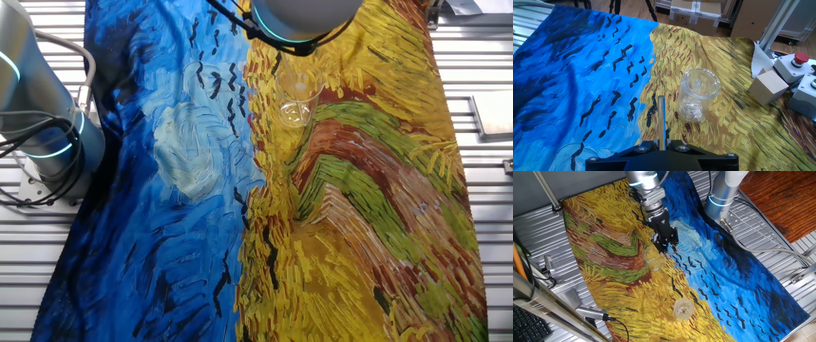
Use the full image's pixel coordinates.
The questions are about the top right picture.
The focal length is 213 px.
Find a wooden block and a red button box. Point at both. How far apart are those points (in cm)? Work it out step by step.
Wooden block: at (767, 88), depth ≈ 52.2 cm
Red button box: at (793, 64), depth ≈ 56.4 cm
Difference across the image ≈ 10.7 cm
Depth difference = 56.4 - 52.2 = 4.2 cm
Distance = √(difference across the image² + depth difference²) = √(10.7² + 4.2²) = 11.5 cm
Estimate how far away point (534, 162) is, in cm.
41.4
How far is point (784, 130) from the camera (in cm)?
52.2
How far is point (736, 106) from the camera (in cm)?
54.8
